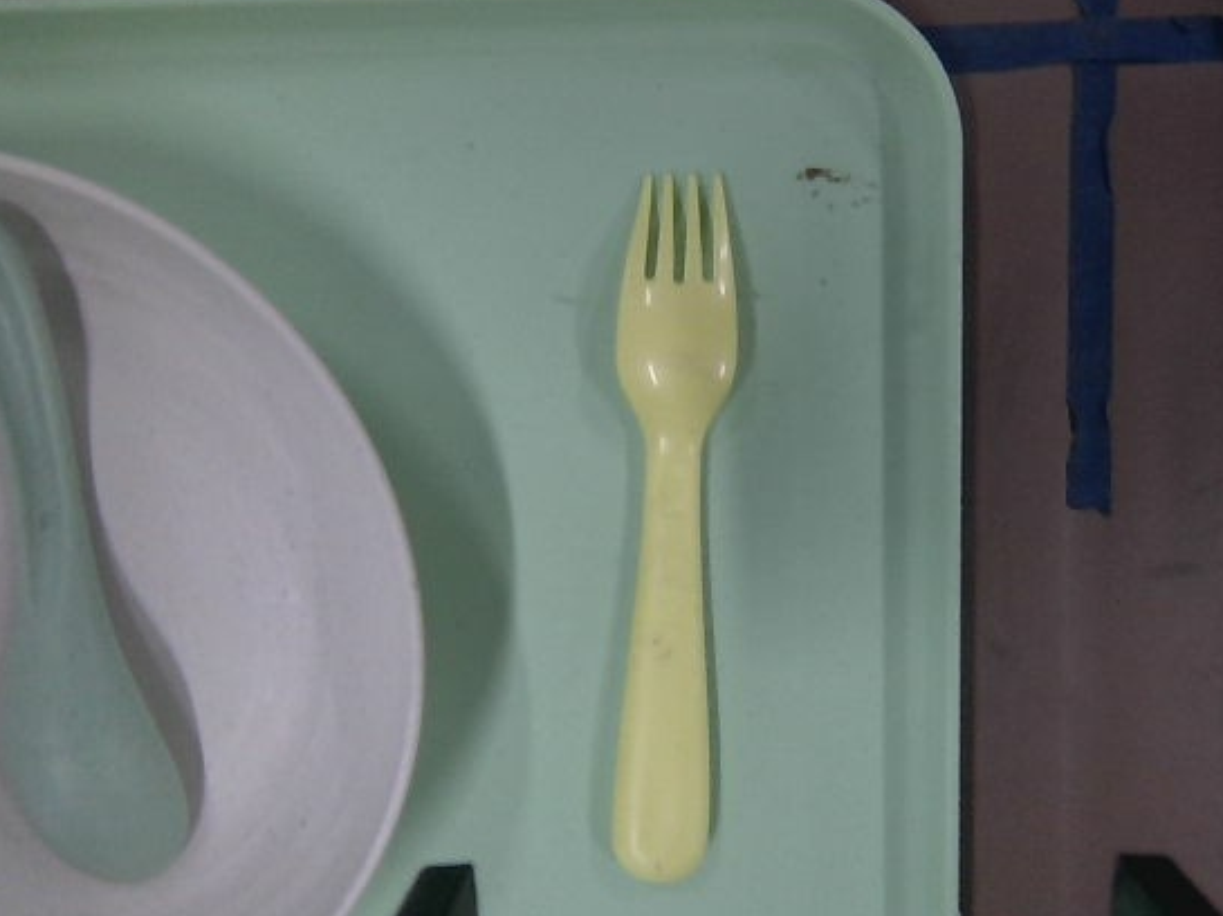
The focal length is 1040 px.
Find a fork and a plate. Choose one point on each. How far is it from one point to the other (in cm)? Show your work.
Fork: at (676, 575), depth ≈ 23.4 cm
Plate: at (259, 600), depth ≈ 22.9 cm
Gap in the image plane ≈ 9.2 cm
Depth gap = 23.4 - 22.9 = 0.5 cm
Distance = √(gap in the image plane² + depth gap²) = √(9.2² + 0.5²) = 9.2 cm
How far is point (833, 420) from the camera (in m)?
0.23
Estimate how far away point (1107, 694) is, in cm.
24.4
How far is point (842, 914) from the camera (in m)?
0.25
